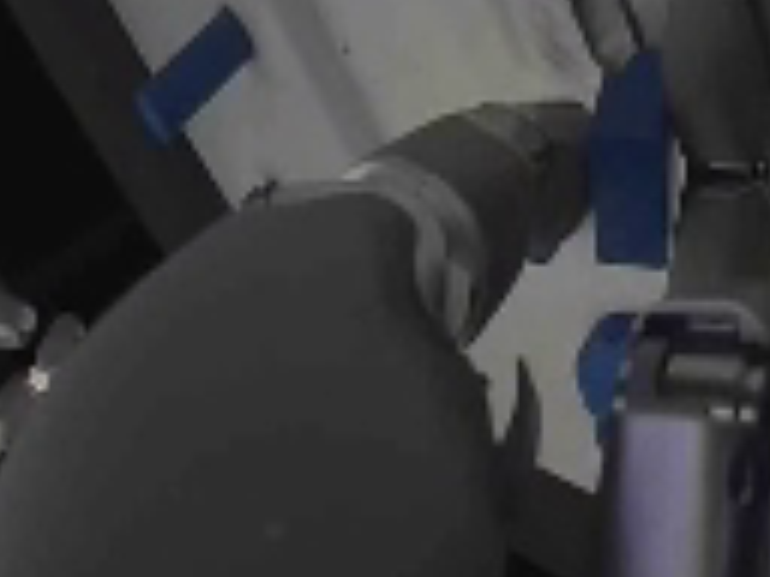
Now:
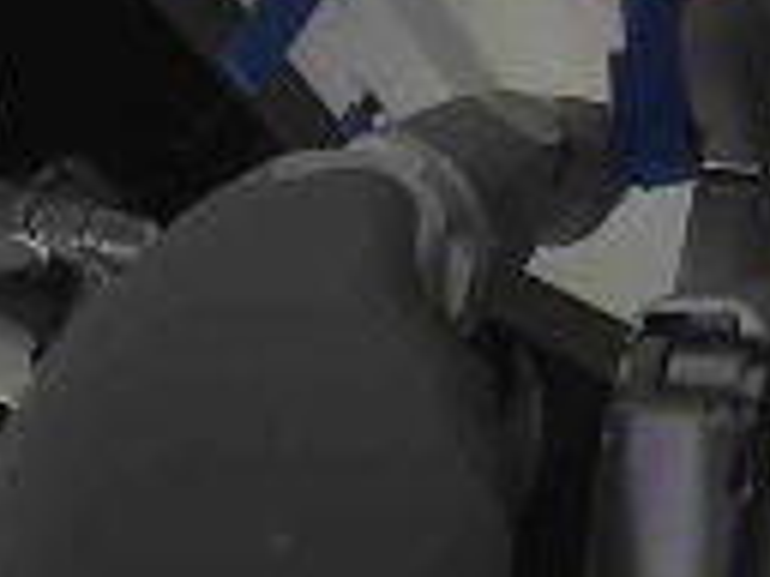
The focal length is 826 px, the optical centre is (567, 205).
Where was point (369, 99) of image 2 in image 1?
[269, 179]
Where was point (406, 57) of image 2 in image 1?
[313, 131]
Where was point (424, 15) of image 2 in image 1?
[337, 87]
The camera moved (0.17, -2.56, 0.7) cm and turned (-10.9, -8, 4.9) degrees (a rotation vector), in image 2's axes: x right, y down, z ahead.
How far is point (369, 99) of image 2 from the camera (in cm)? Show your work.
In image 1: (269, 179)
Lens distortion: too large to triangulate
Estimated depth ≈ 30.2 cm
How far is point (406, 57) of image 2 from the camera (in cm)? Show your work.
In image 1: (313, 131)
Lens distortion: too large to triangulate
Estimated depth ≈ 24.9 cm
